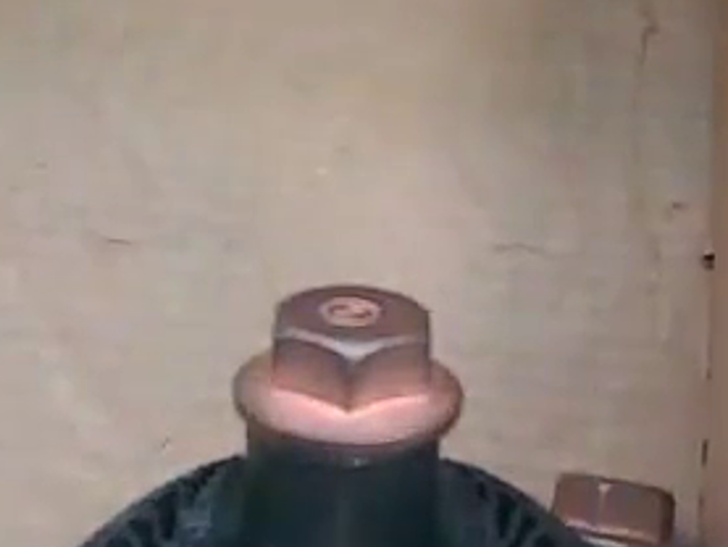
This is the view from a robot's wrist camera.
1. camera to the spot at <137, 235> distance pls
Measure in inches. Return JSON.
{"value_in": 7.4}
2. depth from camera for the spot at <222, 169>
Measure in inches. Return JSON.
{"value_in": 7.4}
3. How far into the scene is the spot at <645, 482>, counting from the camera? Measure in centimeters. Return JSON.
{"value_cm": 16.2}
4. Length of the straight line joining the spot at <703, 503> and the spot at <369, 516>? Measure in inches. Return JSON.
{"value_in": 2.6}
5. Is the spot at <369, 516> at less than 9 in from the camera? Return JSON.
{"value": true}
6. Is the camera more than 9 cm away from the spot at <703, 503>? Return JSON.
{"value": true}
